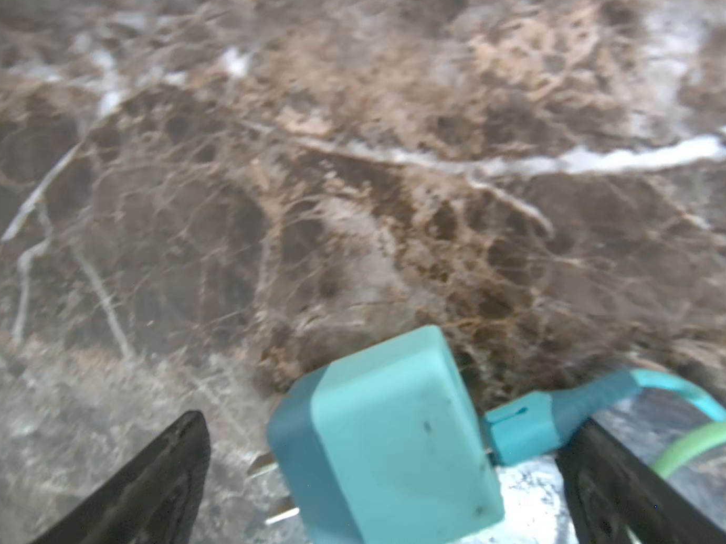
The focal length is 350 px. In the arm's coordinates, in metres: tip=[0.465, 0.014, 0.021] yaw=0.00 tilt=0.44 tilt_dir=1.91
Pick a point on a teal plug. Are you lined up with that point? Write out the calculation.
Teal plug: at (390, 440)
Where the gripper would land: (379, 436)
Offset right in the picture ≈ 0.005 m
Offset up in the picture ≈ 0.009 m
Picture right, in the arm's axes = (cos(yaw), sin(yaw)) = (cos(0.00), sin(0.00)) = (1.000, 0.000)
Picture up, in the arm's axes = (-sin(yaw), cos(yaw)) = (0.000, 1.000)
Move = offset right × picture right + offset up × picture up = 0.005 × (1.000, 0.000) + 0.009 × (0.000, 1.000) = (0.005, 0.009) m
New position = tip + move = (0.465, 0.014) + (0.005, 0.009) = (0.470, 0.023) m
Distance to move = √(0.005² + 0.009²) = 0.010 m
Lined up (within 0.02 m)? 0.010 < 0.02, so yes
